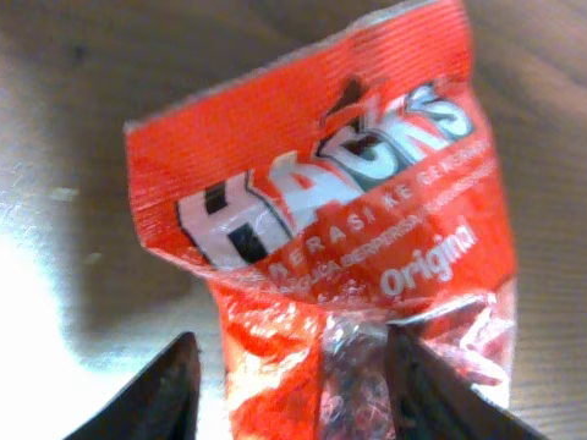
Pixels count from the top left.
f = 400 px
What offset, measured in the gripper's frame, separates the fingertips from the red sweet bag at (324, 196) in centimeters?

Right 0.9 cm, up 4.0 cm and forward 0.7 cm

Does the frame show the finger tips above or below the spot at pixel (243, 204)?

Below

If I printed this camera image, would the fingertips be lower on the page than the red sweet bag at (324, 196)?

Yes

